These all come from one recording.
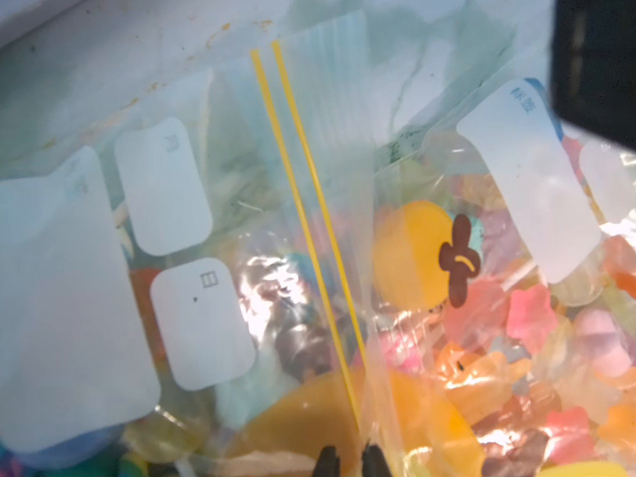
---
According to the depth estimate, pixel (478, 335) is 0.108 m from the camera.
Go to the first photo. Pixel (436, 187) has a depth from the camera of 0.110 m.
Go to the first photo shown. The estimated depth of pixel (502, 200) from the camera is 0.109 m.
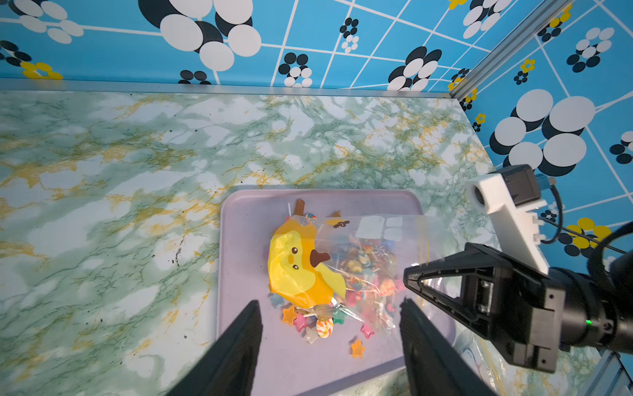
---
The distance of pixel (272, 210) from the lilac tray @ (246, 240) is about 0.060 m.
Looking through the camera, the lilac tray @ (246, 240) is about 0.334 m away.
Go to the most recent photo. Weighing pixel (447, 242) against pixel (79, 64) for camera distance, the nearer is pixel (79, 64).
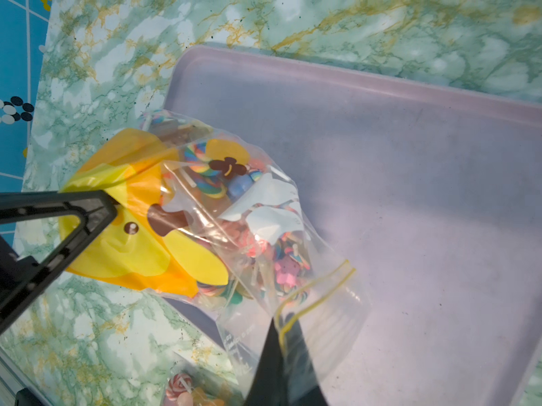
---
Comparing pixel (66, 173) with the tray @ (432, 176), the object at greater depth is pixel (66, 173).
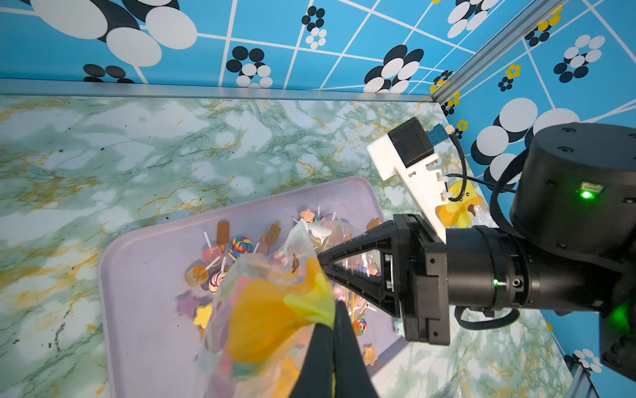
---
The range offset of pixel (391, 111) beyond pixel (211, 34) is 0.236 m.
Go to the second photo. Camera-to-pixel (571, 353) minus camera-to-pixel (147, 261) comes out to 0.199 m.
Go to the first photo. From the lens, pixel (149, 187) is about 0.088 m away.
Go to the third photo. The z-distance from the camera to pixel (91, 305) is 0.342 m.
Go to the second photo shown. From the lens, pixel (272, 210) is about 0.365 m away.
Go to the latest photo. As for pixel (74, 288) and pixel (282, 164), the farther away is pixel (282, 164).
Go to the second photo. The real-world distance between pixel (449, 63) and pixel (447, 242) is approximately 0.470 m.
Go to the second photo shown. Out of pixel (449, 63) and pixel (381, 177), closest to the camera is pixel (381, 177).
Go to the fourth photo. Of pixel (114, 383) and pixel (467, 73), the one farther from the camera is pixel (467, 73).
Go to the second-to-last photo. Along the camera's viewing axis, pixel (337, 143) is 0.203 m out.
